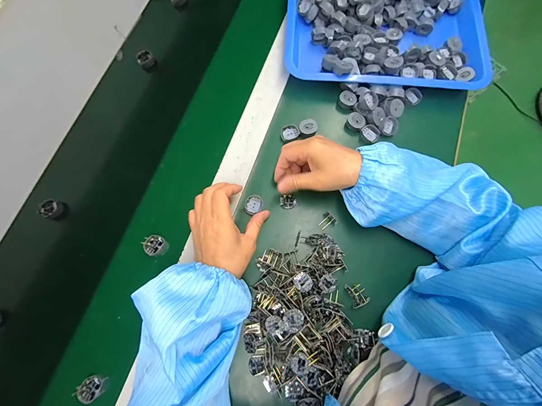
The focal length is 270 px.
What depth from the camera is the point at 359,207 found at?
34.8 cm

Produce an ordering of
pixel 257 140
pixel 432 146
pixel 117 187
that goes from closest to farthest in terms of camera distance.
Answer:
pixel 257 140 < pixel 432 146 < pixel 117 187

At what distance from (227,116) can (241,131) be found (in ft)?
0.364

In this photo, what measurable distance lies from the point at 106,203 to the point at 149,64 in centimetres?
36.2

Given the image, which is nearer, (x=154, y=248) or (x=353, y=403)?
(x=353, y=403)

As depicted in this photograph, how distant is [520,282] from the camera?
0.734 feet

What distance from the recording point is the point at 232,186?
0.361m

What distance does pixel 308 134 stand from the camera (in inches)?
16.70

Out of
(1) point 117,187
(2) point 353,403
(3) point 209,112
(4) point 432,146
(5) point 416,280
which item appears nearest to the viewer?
(2) point 353,403

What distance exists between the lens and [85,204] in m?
0.626

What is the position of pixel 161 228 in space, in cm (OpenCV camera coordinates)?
(-17.3, 4.1, 42.8)

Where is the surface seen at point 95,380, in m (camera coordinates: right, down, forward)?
(-0.225, 0.227, 0.346)

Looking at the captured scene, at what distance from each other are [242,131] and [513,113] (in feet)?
4.691

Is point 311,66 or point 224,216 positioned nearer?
point 224,216

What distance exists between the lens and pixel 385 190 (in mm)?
317

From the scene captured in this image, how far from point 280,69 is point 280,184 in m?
0.229

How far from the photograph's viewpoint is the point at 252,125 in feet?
1.438

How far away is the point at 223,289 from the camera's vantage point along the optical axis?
0.299m

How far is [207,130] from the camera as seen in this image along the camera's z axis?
0.489m

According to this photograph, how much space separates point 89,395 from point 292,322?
0.890ft

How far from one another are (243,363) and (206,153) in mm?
339

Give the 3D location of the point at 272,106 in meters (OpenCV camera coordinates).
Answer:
(0.003, -0.160, 0.450)

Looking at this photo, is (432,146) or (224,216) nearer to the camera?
(224,216)
